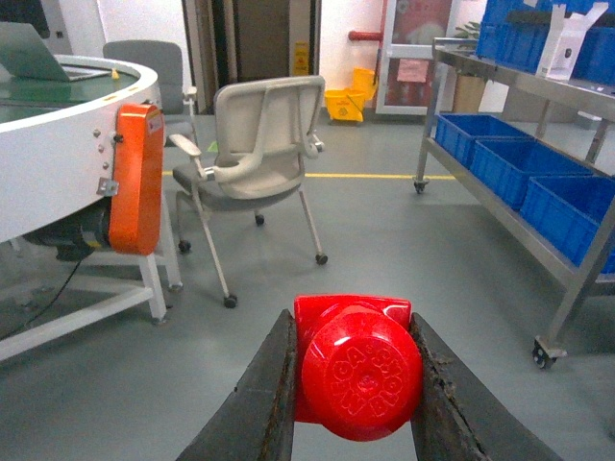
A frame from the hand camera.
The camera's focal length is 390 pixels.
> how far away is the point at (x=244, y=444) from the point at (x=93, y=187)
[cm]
115
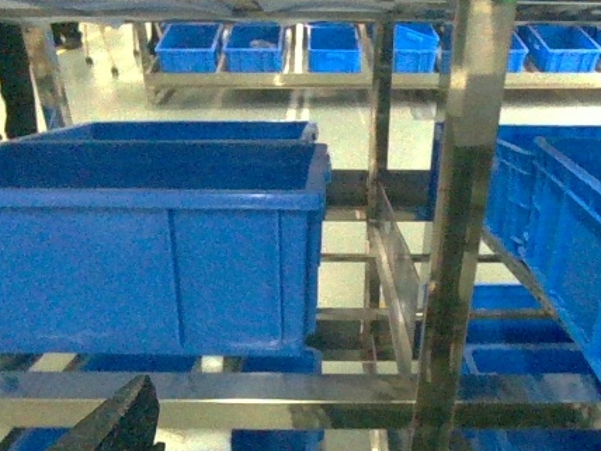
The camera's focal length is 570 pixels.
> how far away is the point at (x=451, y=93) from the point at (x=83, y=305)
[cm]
40
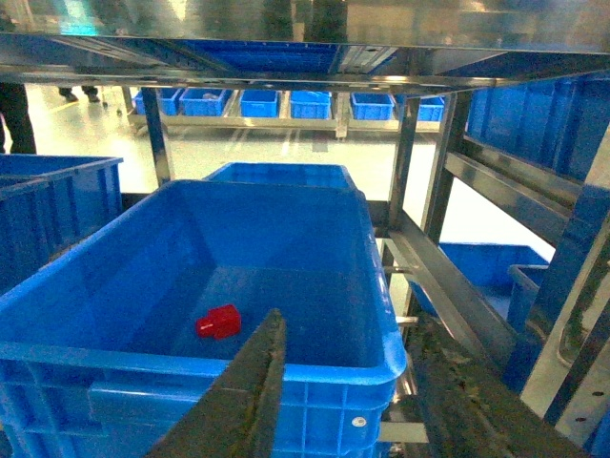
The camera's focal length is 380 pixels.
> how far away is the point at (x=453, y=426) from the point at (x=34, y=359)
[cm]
27
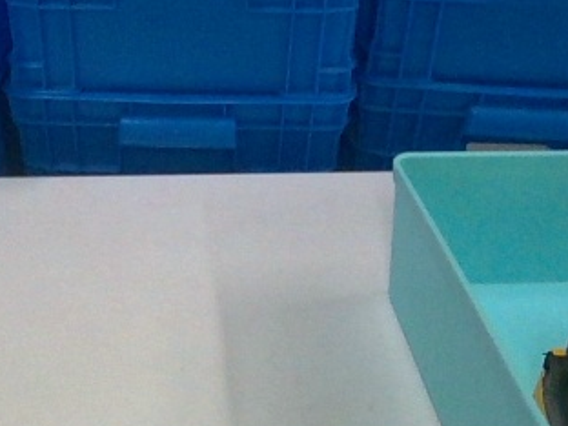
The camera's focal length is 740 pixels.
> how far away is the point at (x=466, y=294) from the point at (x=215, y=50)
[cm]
35
